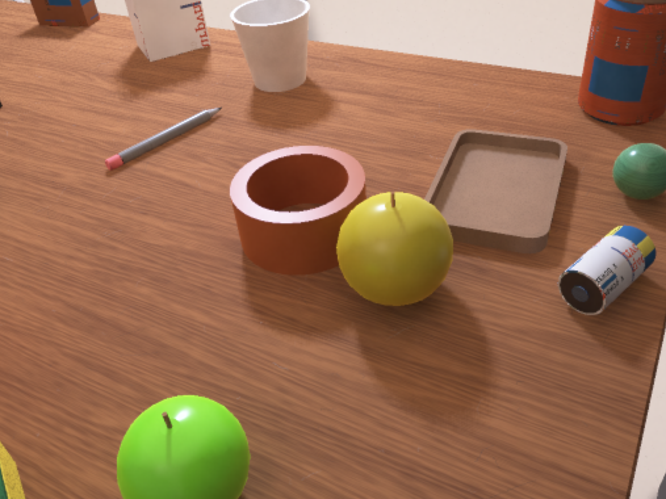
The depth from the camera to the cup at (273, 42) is 647 millimetres.
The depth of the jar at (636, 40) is 524 millimetres.
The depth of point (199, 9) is 777 millimetres.
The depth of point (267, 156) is 500 millimetres.
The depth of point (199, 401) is 317 millimetres.
